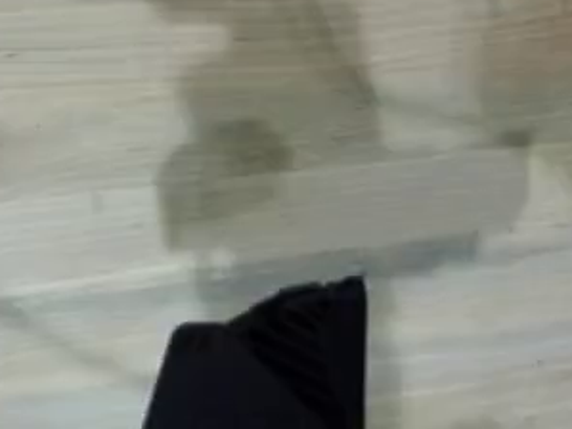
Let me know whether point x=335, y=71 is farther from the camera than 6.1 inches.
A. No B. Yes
B.
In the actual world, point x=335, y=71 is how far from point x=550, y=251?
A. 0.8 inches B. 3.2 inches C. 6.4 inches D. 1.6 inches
C.
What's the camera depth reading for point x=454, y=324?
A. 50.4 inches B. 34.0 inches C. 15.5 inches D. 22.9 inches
C.
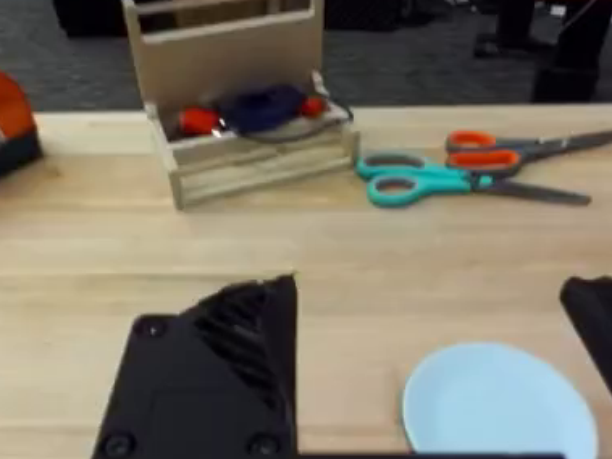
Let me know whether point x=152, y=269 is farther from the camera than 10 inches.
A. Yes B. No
A.
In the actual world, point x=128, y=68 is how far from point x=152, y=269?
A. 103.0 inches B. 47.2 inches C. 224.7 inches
A.
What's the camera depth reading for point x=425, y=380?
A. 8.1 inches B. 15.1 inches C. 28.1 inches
B.
